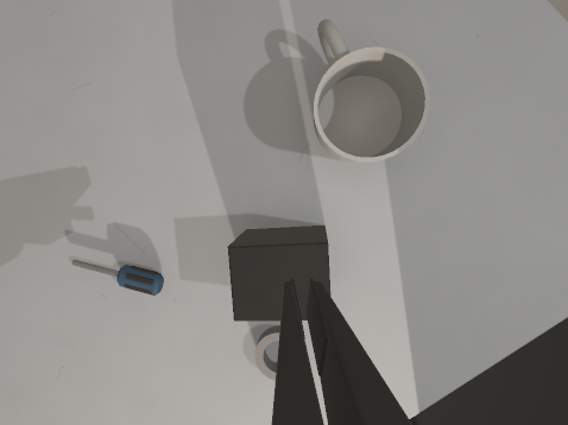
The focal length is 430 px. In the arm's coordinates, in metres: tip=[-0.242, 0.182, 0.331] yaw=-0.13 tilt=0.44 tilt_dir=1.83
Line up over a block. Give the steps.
Block: at (276, 265)
Going straight down, the gripper lands at: (309, 211)
Offset right in the image: about -0.021 m
Offset up in the image: about -0.030 m
Image right, in the arm's axes = (cos(yaw), sin(yaw)) = (cos(-0.13), sin(-0.13)) = (0.992, -0.130)
Image up, in the arm's axes = (-sin(yaw), cos(yaw)) = (0.130, 0.992)
Move = offset right * image right + offset up * image up = -0.021 * (0.992, -0.130) + (-0.030) * (0.130, 0.992) = (-0.025, -0.027) m
Goal = tip + move = (-0.242, 0.182) + (-0.025, -0.027) = (-0.267, 0.155) m
Length of the move = sqrt((-0.025)^2 + (-0.027)^2) = 0.037 m
Lined up before moving (within 0.02 m)? 0.037 >= 0.02, so no
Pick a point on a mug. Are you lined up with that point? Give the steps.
Mug: at (367, 100)
Going straight down, the gripper lands at: (309, 211)
Offset right in the image: about 0.046 m
Offset up in the image: about 0.096 m
Image right, in the arm's axes = (cos(yaw), sin(yaw)) = (cos(-0.13), sin(-0.13)) = (0.992, -0.130)
Image up, in the arm's axes = (-sin(yaw), cos(yaw)) = (0.130, 0.992)
Move = offset right * image right + offset up * image up = 0.046 * (0.992, -0.130) + 0.096 * (0.130, 0.992) = (0.058, 0.089) m
Goal = tip + move = (-0.242, 0.182) + (0.058, 0.089) = (-0.184, 0.271) m
Length of the move = sqrt(0.058^2 + 0.089^2) = 0.106 m
Lined up (within 0.02 m)? 0.106 >= 0.02, so no
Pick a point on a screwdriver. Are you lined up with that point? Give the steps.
Screwdriver: at (131, 277)
Going straight down, the gripper lands at: (309, 211)
Offset right in the image: about -0.166 m
Offset up in the image: about -0.064 m
Image right, in the arm's axes = (cos(yaw), sin(yaw)) = (cos(-0.13), sin(-0.13)) = (0.992, -0.130)
Image up, in the arm's axes = (-sin(yaw), cos(yaw)) = (0.130, 0.992)
Move = offset right * image right + offset up * image up = -0.166 * (0.992, -0.130) + (-0.064) * (0.130, 0.992) = (-0.173, -0.042) m
Goal = tip + move = (-0.242, 0.182) + (-0.173, -0.042) = (-0.415, 0.140) m
Length of the move = sqrt((-0.173)^2 + (-0.042)^2) = 0.178 m
Lined up (within 0.02 m)? 0.178 >= 0.02, so no
